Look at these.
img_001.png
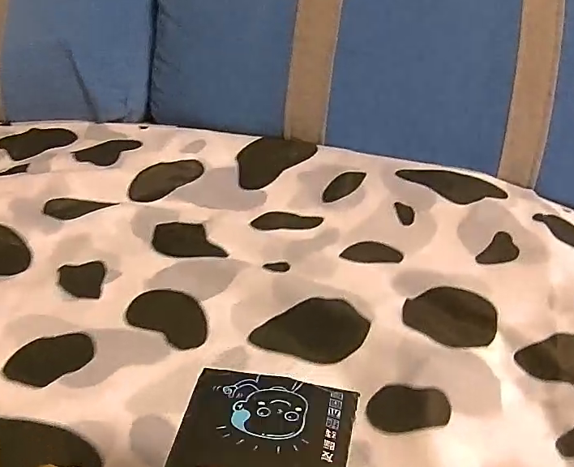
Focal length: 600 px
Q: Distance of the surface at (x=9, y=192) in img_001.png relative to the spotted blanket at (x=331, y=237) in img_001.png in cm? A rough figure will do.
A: ~29 cm
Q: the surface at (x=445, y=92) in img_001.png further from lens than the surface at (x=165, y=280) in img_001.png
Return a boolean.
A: true
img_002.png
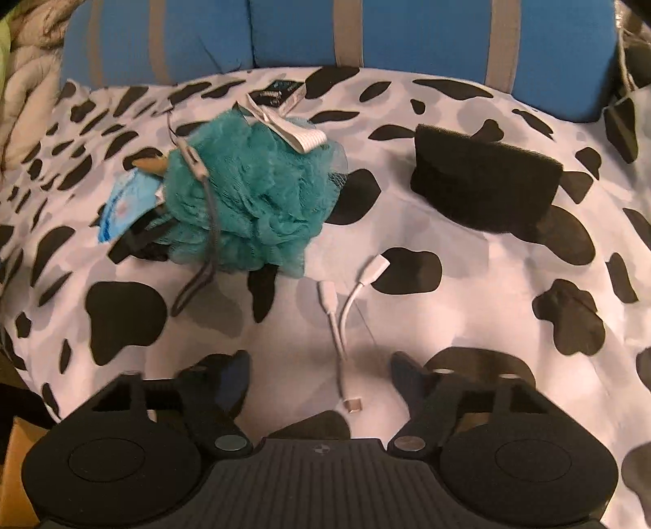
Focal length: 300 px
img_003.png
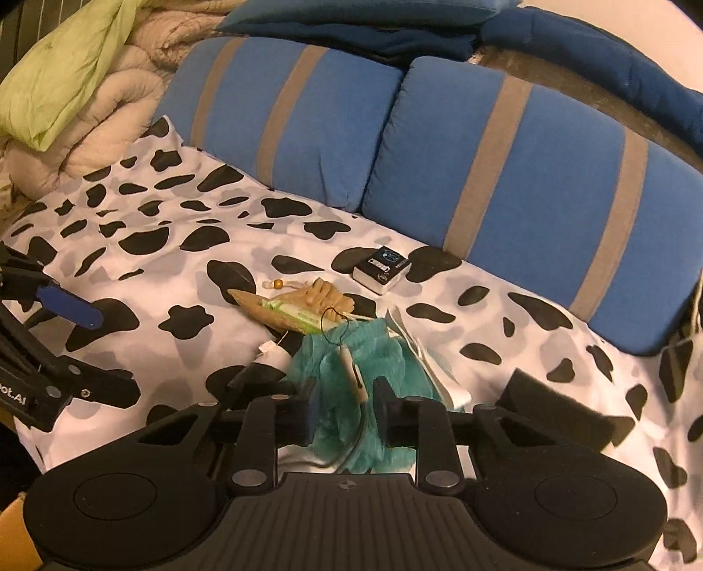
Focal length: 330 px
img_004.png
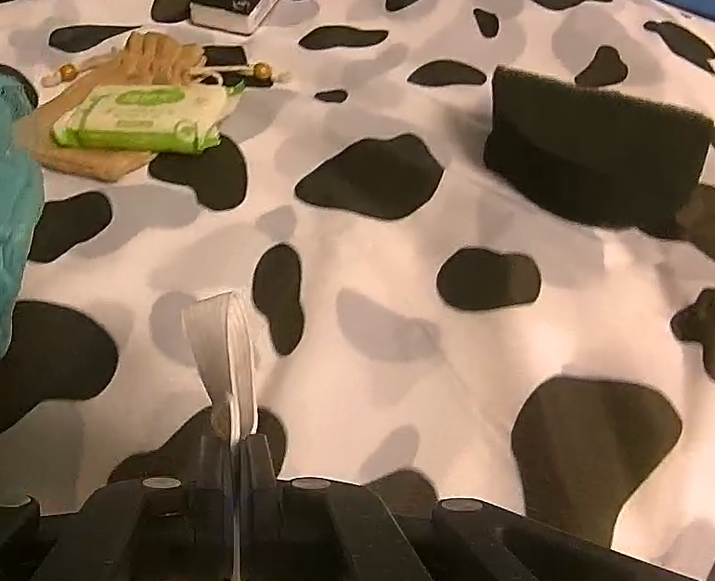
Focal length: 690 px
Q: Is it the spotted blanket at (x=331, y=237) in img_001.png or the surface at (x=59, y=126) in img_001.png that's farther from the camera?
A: the surface at (x=59, y=126) in img_001.png
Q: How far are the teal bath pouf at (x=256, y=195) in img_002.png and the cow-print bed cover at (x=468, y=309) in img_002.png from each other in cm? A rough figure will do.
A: ~14 cm
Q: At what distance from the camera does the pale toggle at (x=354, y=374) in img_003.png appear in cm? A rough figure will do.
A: ~19 cm
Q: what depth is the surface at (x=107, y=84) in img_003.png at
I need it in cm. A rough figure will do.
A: ~46 cm
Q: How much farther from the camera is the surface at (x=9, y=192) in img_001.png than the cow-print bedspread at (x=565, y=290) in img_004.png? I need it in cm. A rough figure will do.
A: 21 cm
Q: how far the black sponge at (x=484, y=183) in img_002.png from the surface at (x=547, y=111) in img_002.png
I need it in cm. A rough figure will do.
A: ~30 cm
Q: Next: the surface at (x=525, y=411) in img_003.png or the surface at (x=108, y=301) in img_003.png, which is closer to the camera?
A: the surface at (x=525, y=411) in img_003.png
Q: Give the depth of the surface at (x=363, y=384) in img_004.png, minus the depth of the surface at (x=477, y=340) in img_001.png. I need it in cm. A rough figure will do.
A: -10 cm
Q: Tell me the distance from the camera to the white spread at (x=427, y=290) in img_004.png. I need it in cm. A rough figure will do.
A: ~32 cm
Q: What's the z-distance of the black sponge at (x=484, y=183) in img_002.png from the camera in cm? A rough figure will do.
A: ~18 cm
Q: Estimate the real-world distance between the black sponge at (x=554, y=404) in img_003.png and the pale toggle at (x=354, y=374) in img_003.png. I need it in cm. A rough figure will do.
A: ~19 cm
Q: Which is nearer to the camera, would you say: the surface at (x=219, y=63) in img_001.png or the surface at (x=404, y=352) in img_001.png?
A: the surface at (x=404, y=352) in img_001.png
